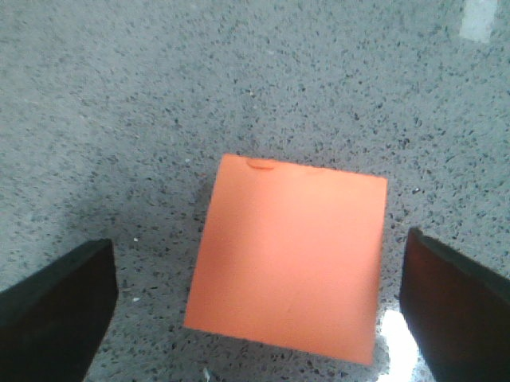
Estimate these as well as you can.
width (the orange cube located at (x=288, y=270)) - 59 mm
